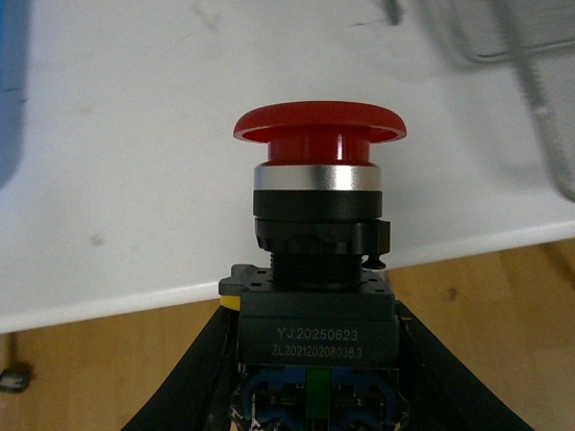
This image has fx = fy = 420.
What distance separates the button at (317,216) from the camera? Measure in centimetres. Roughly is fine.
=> Depth: 8 centimetres.
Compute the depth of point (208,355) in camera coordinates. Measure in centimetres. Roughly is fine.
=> Point (208,355) sits about 7 centimetres away.
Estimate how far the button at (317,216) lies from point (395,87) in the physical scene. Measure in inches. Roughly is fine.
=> About 11 inches.
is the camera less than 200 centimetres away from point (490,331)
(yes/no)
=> Yes
